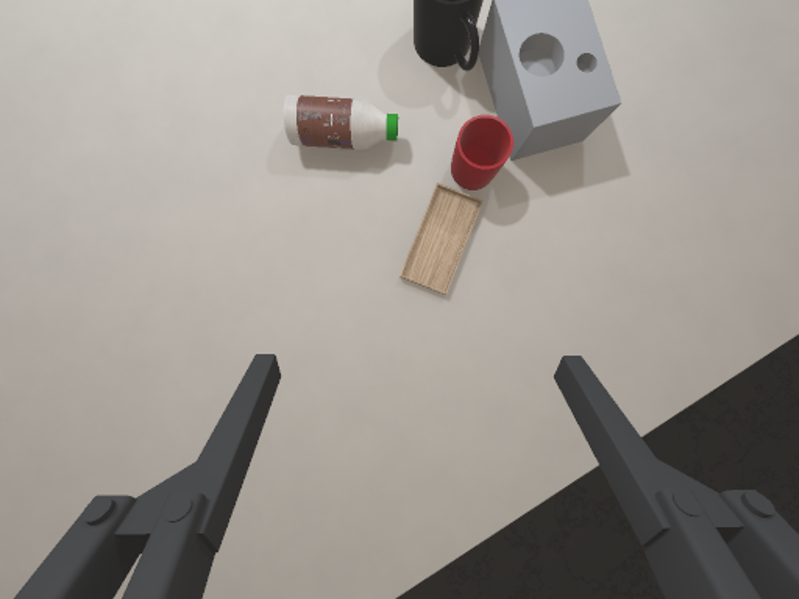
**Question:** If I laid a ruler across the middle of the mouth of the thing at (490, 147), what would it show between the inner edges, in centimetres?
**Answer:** 5.6

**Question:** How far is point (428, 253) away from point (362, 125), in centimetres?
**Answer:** 17.1

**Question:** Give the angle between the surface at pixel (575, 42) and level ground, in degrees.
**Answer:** 0

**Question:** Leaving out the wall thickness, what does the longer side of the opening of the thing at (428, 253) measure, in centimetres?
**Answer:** 12.6

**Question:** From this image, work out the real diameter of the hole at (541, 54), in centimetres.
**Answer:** 5.0

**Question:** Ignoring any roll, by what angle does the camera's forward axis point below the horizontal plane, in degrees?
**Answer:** 87

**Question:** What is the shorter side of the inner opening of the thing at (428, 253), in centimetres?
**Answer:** 5.9

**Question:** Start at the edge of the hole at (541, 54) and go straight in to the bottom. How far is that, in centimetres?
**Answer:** 2.3

